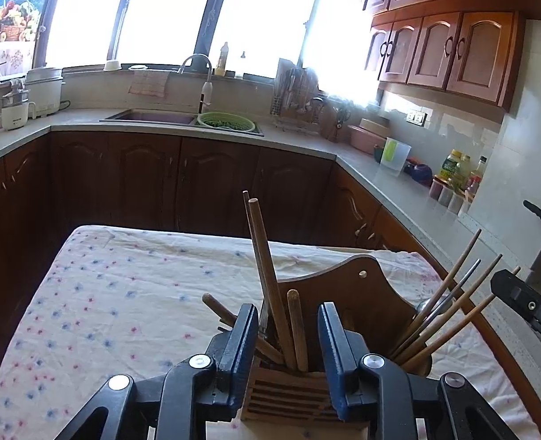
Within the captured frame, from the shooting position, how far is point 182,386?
0.06 m

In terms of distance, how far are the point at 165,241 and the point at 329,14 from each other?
6.308 ft

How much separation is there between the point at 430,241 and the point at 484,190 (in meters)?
0.39

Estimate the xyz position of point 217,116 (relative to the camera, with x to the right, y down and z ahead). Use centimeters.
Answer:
(-27.6, -53.9, 134.4)

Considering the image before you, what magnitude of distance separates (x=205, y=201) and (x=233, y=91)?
2.421ft

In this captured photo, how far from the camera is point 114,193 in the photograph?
1.18m

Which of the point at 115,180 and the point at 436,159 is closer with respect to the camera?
the point at 115,180

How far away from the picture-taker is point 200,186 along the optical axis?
48.93 inches

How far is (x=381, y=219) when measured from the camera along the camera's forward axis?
0.85 metres

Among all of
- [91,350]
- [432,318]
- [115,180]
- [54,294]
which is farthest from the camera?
[115,180]

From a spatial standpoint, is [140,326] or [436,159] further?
[436,159]

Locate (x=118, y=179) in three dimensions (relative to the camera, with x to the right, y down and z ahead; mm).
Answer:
(-724, -202, 1156)

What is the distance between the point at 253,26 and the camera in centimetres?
150.8

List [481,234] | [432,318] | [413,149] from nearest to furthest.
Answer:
[432,318] → [481,234] → [413,149]

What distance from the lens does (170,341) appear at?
29.5 cm

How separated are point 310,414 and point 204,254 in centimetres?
31.5

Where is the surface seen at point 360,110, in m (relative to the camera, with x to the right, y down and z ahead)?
(0.596, -0.755, 1.695)

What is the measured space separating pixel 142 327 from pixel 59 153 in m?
1.23

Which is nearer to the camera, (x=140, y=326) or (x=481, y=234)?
(x=140, y=326)

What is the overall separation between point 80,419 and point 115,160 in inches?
51.30

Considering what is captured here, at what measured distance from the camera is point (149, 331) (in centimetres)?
30.0

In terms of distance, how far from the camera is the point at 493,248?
0.67m

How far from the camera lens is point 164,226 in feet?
4.29
